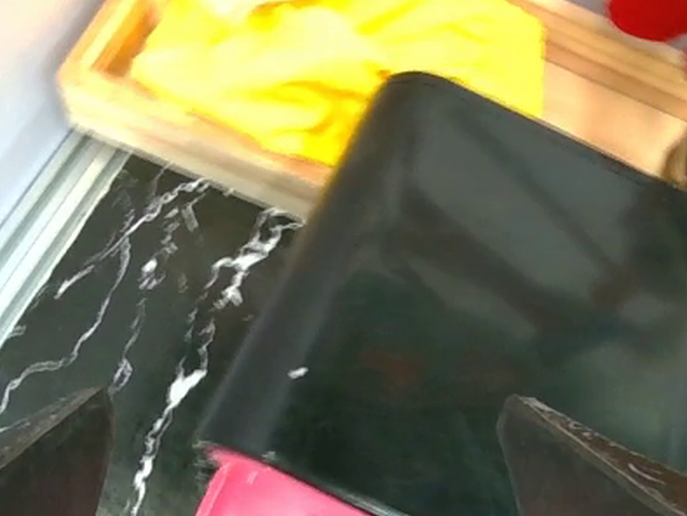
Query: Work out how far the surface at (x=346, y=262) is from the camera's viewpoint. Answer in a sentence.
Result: The image puts the surface at (x=346, y=262) at a depth of 10.6 inches.
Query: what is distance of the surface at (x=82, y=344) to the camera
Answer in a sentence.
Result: In camera coordinates, the surface at (x=82, y=344) has a depth of 16.3 inches.
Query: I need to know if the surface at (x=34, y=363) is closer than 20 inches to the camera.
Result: Yes
